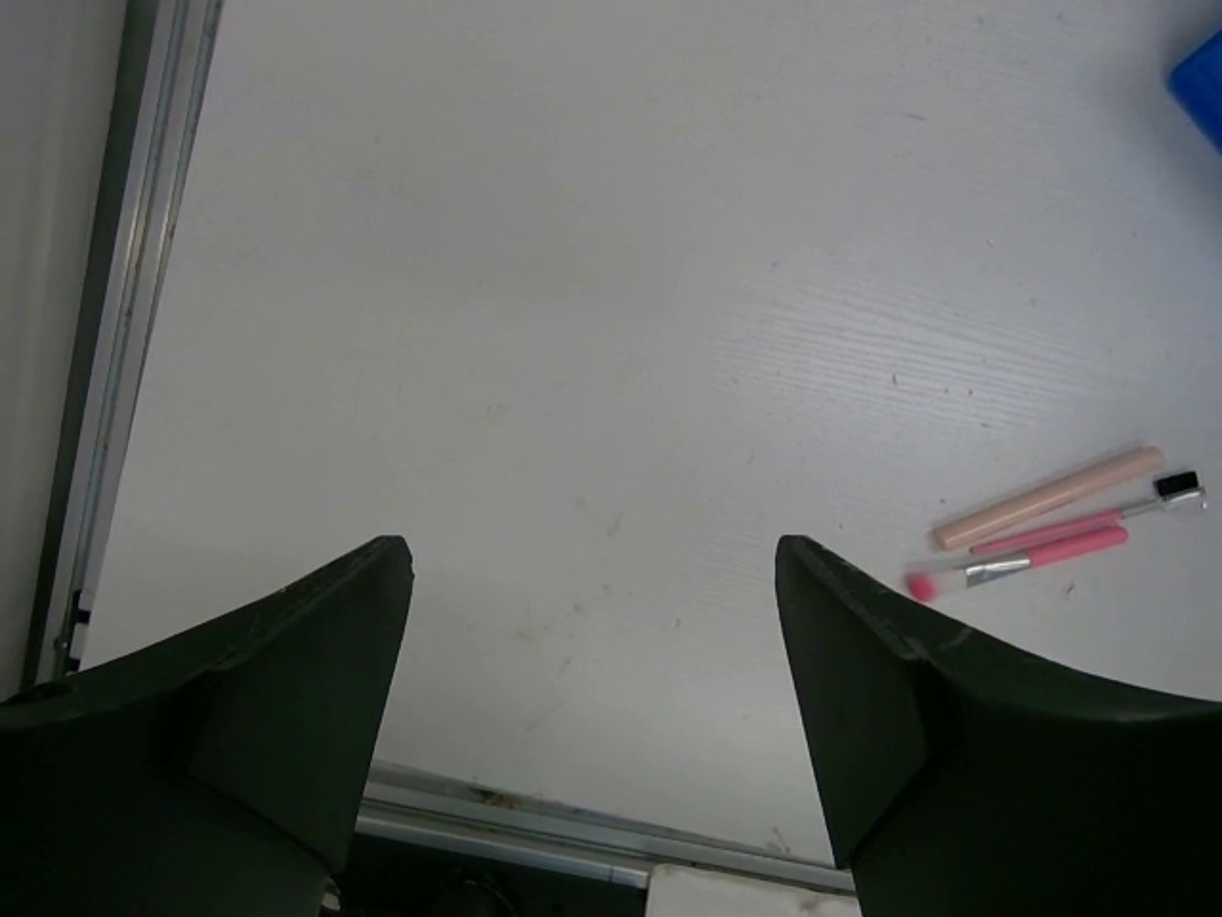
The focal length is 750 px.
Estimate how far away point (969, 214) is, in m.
0.415
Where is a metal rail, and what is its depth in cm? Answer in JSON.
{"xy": [134, 289], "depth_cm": 42.3}
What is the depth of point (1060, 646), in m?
0.418
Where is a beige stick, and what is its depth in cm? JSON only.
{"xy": [1047, 499], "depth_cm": 41.2}
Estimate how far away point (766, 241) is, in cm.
41.7
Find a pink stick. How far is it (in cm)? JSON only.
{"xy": [1047, 553], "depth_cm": 41.1}
